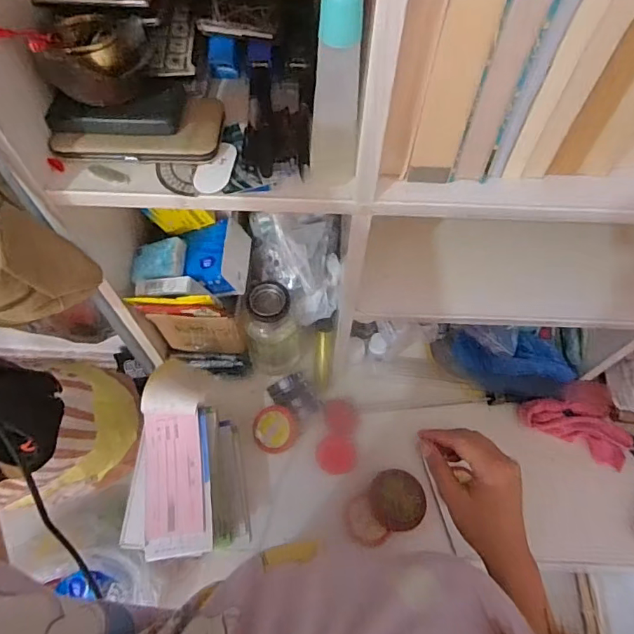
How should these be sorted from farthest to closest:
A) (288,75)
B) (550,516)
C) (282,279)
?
(550,516) > (282,279) > (288,75)

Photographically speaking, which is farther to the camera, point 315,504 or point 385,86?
point 315,504

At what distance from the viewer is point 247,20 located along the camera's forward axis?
1.579 ft

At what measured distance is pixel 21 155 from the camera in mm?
429

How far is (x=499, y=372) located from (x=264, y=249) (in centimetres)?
43.0

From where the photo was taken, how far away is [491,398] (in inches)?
31.62

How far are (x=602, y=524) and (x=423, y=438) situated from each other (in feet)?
1.60

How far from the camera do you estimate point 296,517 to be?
0.76m

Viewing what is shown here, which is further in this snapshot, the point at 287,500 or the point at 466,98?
the point at 287,500

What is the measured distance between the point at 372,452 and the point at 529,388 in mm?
272

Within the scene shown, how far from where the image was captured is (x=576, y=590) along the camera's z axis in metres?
1.26

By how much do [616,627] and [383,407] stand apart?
88.0 centimetres

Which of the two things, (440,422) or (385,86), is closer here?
(385,86)

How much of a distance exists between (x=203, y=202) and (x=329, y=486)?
0.51 m

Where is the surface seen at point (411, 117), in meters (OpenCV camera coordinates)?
(0.078, -0.166, 0.410)

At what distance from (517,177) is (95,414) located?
68.4 cm

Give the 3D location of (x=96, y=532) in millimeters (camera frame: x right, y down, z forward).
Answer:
(-579, 566, 1312)

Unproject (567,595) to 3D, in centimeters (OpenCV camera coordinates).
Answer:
(63.2, 70.4, 125.9)

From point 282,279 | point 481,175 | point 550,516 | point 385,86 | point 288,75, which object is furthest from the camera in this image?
point 550,516

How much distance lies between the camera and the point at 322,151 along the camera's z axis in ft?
1.44

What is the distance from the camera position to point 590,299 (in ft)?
2.23

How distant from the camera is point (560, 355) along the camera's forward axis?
801 millimetres

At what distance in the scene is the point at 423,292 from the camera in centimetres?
66.3
